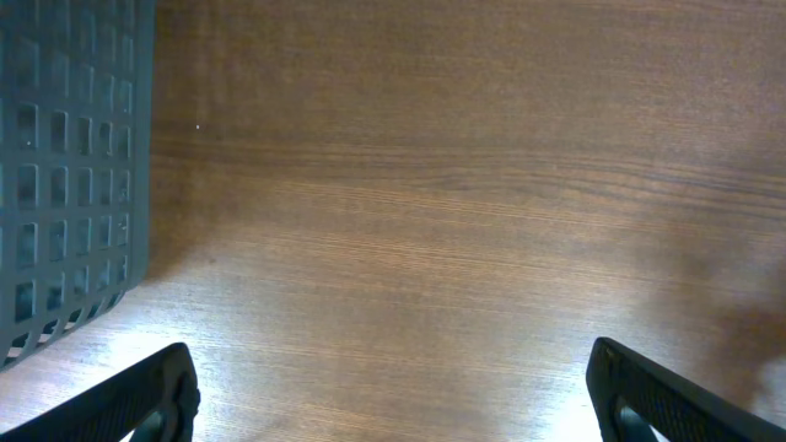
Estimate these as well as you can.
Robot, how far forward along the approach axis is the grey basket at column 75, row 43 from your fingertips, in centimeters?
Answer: The grey basket at column 75, row 43: 22.4 cm.
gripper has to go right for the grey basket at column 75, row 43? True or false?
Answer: False.
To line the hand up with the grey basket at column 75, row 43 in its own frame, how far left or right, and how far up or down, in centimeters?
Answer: Move 21.7 cm to the left and 6.3 cm up.
